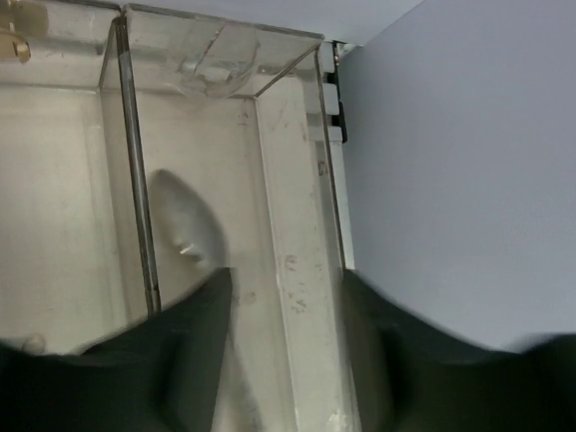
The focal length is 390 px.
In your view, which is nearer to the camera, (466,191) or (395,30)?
(466,191)

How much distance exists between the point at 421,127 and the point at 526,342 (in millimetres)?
126

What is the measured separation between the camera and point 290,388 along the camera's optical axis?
21.0 centimetres

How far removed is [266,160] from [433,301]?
0.418 feet

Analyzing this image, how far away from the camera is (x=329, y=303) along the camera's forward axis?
0.759 ft

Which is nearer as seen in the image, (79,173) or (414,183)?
(79,173)

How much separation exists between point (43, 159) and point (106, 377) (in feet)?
0.481

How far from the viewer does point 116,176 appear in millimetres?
173

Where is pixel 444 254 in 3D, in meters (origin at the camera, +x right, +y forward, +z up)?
(0.088, 0.222, -0.022)

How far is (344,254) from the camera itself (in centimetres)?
26.1

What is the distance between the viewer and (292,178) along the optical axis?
22.3cm

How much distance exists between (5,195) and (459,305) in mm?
225

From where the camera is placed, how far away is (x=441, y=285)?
0.738 feet

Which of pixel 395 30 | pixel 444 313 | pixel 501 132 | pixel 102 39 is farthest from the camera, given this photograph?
pixel 395 30

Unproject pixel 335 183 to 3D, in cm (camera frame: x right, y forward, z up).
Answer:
(3.1, 25.9, 2.2)

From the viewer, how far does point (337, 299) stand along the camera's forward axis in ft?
0.780

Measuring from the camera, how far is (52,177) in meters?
0.165
